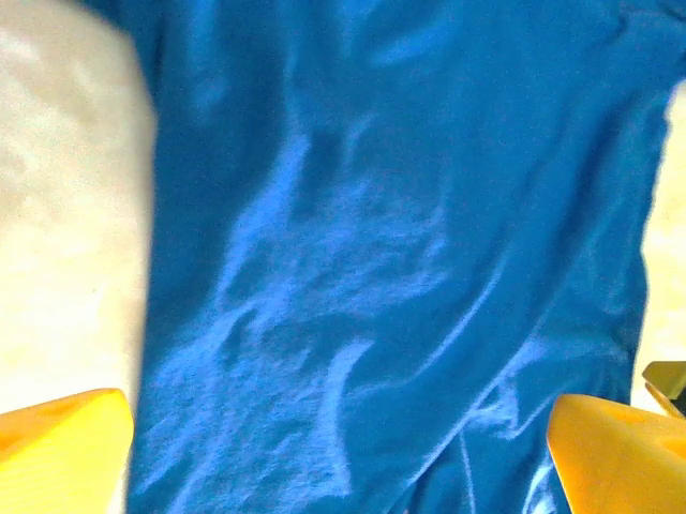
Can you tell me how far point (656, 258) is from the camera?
14.53 inches

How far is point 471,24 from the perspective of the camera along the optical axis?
9.06 inches

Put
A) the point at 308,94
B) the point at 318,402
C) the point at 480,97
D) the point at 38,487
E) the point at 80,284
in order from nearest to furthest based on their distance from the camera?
1. the point at 38,487
2. the point at 80,284
3. the point at 308,94
4. the point at 318,402
5. the point at 480,97

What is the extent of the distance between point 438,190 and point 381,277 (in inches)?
2.24

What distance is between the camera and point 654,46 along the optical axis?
31.7 cm

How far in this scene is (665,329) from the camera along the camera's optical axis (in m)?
0.391

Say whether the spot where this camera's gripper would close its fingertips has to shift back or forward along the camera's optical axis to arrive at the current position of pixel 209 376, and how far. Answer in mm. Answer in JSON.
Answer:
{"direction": "forward", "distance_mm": 89}

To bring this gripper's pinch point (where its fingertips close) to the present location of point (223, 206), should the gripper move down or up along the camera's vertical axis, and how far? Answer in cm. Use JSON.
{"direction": "up", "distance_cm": 5.7}

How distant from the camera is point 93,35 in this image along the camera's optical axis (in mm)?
152

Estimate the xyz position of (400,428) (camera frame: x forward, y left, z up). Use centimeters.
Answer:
(23.0, -3.5, -9.2)

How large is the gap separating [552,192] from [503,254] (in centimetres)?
6.4

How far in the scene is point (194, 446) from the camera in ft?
0.595

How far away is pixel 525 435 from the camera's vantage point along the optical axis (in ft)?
0.942

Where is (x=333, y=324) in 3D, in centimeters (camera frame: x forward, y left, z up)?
(20.8, 0.1, -3.2)

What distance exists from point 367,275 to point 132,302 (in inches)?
4.25

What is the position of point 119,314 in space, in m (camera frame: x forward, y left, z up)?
(0.165, 0.085, -0.021)

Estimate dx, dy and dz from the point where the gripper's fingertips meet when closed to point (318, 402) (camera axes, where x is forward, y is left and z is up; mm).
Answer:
(115, 9, -36)

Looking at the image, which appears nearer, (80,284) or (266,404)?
(80,284)

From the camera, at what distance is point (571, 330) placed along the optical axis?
0.994 ft

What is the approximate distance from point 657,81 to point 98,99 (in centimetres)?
38.7

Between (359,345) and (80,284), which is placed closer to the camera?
(80,284)

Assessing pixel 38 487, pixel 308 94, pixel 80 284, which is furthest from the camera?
pixel 308 94

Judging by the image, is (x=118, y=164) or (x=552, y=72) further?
(x=552, y=72)

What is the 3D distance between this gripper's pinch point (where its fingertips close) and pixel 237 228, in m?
0.107

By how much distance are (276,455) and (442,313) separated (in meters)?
0.112

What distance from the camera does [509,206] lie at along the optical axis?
0.830ft

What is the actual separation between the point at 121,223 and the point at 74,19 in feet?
0.241
